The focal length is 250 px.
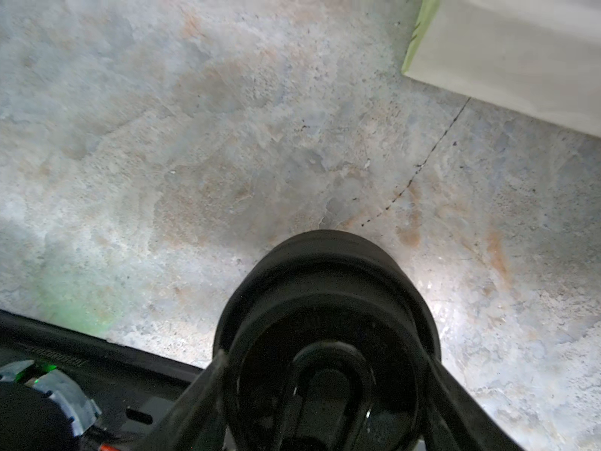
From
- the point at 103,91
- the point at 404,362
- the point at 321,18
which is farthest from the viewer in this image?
the point at 103,91

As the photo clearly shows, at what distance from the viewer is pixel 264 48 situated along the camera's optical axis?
11.9cm

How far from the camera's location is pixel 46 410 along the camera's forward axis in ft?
0.444

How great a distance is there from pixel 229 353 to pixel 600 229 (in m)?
0.168

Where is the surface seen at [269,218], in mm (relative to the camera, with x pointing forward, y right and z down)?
(130, -15, -3)

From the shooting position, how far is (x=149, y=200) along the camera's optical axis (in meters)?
0.138

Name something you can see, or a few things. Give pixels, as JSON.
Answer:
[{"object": "black lid", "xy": [322, 273]}]

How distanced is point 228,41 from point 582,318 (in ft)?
0.694

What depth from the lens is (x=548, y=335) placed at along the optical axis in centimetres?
11.8

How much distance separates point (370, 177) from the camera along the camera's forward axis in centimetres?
12.0

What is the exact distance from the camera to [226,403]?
0.076 m

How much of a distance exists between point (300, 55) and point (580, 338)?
18.8 cm

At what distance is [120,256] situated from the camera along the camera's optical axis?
145 mm

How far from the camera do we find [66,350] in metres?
0.155

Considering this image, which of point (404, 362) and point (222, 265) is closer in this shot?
point (404, 362)

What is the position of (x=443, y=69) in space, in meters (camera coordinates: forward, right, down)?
(0.094, 0.056, -0.057)

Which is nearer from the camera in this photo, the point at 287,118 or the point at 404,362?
the point at 404,362

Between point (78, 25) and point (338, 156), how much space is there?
0.456ft
